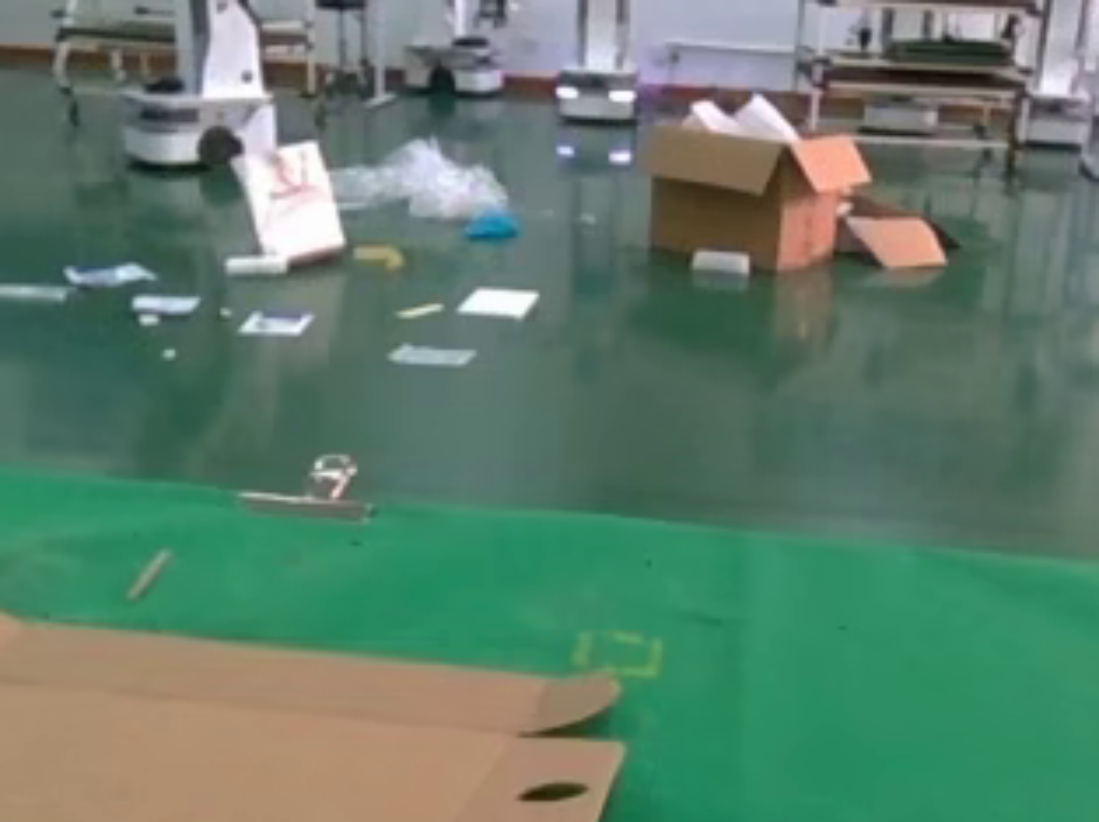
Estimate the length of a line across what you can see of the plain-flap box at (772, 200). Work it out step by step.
Physical size ≈ 55.9 cm
Endpoints: (654, 192), (839, 205)
Size in the image = √((839 − 654)² + (205 − 192)²) = 185 px
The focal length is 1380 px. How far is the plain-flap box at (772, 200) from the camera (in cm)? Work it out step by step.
Distance from the camera = focal length × physical size ÷ size in the image = 1380 × 55.9 ÷ 185 = 417.0 cm
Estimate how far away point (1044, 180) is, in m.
5.25
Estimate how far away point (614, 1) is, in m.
5.61
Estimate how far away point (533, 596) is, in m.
0.68
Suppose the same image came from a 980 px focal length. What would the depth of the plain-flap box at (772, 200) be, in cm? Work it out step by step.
Distance from the camera = focal length × physical size ÷ size in the image = 980 × 55.9 ÷ 185 = 296.1 cm
